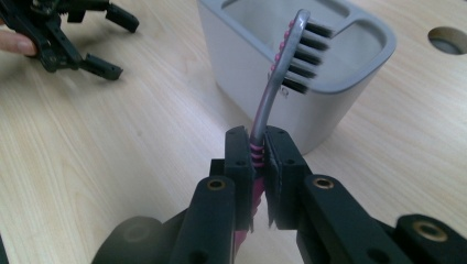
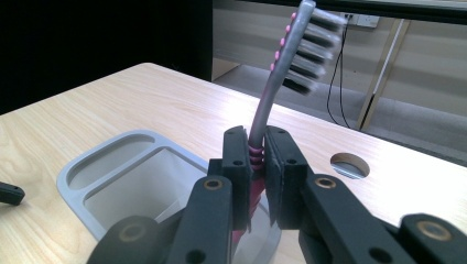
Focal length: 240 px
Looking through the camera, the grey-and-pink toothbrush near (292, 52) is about four inches away.
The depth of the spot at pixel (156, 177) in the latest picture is nine inches.
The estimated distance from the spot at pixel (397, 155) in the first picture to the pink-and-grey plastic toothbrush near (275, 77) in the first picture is eight inches.
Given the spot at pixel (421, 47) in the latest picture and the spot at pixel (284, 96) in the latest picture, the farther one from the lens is the spot at pixel (284, 96) in the latest picture.
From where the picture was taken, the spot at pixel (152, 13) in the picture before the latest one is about fourteen inches away.
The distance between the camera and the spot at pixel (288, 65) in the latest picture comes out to four inches.
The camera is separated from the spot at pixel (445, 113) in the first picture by ten inches.
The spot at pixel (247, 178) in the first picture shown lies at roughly three inches from the camera.
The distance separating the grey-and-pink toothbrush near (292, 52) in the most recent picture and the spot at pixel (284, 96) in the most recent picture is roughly sixty-eight inches.
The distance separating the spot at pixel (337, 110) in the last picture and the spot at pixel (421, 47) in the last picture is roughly twenty-two inches.
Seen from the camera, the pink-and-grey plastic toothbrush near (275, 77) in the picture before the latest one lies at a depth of four inches.
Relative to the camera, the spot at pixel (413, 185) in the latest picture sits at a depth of twelve inches.
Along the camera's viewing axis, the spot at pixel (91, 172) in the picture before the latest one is ten inches out.
